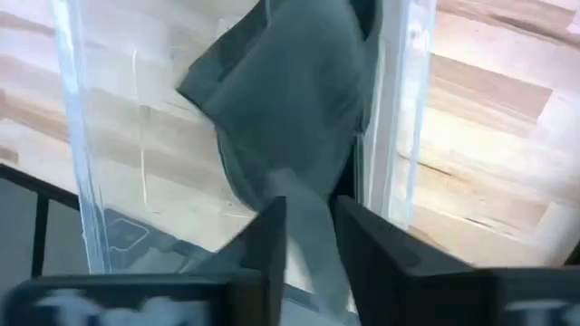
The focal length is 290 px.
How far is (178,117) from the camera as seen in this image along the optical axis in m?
0.318

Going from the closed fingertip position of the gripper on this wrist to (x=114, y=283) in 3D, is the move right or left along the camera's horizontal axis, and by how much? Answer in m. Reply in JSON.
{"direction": "left", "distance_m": 0.031}

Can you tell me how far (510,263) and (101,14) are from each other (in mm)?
476

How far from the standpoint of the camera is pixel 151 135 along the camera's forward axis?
0.330 m

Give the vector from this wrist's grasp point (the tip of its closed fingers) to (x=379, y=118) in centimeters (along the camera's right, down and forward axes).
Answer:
(7.1, -5.8, 15.8)

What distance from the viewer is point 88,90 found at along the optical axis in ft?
1.069

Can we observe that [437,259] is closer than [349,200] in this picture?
Yes

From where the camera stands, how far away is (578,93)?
235 millimetres

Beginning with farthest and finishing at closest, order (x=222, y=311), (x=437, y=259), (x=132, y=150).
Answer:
(x=132, y=150) > (x=437, y=259) > (x=222, y=311)

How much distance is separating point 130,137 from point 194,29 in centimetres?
14.2

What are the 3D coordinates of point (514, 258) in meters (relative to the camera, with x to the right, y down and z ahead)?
(0.213, 0.091, 0.275)

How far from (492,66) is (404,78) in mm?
70

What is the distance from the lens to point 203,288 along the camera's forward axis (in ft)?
0.111

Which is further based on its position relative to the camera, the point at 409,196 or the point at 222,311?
the point at 409,196

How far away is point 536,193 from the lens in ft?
0.846

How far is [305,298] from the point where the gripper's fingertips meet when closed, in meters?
0.266

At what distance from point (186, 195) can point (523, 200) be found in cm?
33.8

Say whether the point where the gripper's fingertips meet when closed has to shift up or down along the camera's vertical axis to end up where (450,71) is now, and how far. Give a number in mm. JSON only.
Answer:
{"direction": "up", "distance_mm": 96}

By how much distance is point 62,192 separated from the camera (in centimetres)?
37.7

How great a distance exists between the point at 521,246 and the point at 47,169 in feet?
1.770

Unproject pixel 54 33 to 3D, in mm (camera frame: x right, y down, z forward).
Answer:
(-261, -143, 325)

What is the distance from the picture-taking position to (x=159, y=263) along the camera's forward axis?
34.3 cm

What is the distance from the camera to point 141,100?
1.056ft

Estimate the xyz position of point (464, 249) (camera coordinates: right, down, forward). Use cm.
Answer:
(17.0, 8.5, 28.4)

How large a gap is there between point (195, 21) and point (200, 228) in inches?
8.80

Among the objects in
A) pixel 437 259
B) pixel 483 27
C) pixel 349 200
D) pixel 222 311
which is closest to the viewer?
pixel 222 311

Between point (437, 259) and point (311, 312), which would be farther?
point (311, 312)
